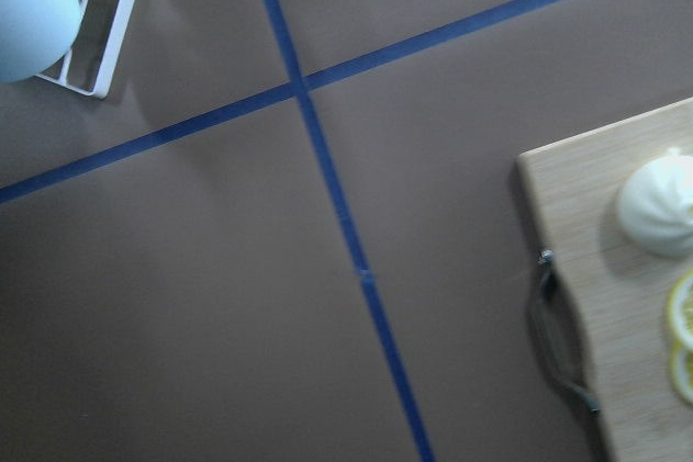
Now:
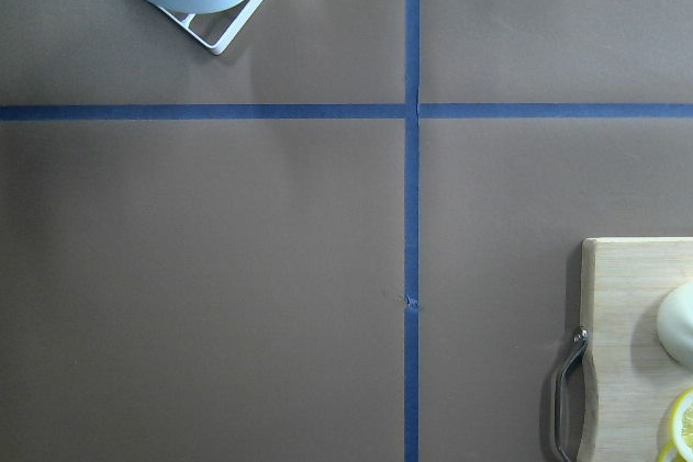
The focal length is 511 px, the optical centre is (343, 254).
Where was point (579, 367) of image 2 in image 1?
[556, 287]
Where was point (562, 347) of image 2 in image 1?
[532, 272]
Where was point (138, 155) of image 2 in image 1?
[67, 216]
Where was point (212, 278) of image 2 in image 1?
[169, 309]
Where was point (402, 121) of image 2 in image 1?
[293, 100]
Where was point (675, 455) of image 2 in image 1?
[687, 352]
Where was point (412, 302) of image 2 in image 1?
[364, 273]
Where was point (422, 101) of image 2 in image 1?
[306, 73]
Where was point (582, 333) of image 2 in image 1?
[543, 254]
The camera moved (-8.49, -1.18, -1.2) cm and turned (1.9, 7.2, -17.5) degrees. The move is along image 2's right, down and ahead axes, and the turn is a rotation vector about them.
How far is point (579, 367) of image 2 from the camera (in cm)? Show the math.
Same point in image 1: (556, 287)
Lens distortion: small
With the camera's turn undone = (556, 287) rotated by (-1.9, -7.2, 17.5) degrees = (464, 353)
Disparity in x = 464 − 579 = -115 px
Pixels from centre = 464 − 343 = 121 px
Depth = (focal length × move right − pixels from centre × move ahead) / disparity = (511 × (-8.49) − 121 × (-1.2)) / (-115) = (-4338.39 − (-145.2)) / (-115) = -4193.19 / (-115) = 36.5 cm
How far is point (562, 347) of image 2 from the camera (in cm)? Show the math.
Same point in image 1: (532, 272)
Lens distortion: small
With the camera's turn undone = (532, 272) rotated by (-1.9, -7.2, 17.5) degrees = (447, 333)
Disparity in x = 447 − 562 = -115 px
Pixels from centre = 447 − 343 = 104 px
Depth = (focal length × move right − pixels from centre × move ahead) / disparity = (511 × (-8.49) − 104 × (-1.2)) / (-115) = (-4338.39 − (-124.8)) / (-115) = -4213.59 / (-115) = 36.6 cm
